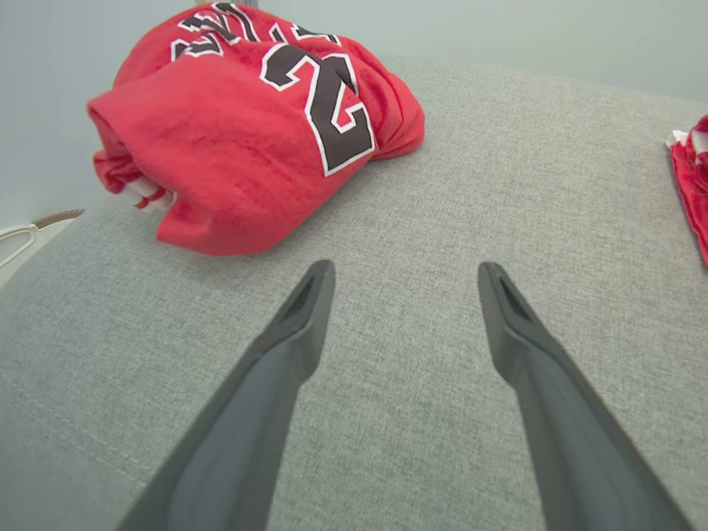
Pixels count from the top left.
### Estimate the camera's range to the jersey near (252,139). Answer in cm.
16.2

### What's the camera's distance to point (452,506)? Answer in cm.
12.8

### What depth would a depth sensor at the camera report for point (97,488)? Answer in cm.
15.6

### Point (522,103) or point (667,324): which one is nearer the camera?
point (667,324)

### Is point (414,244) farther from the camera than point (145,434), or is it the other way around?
point (414,244)

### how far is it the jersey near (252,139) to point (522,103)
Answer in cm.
25.3

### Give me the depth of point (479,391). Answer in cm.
15.0

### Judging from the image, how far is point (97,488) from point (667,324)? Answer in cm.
26.1

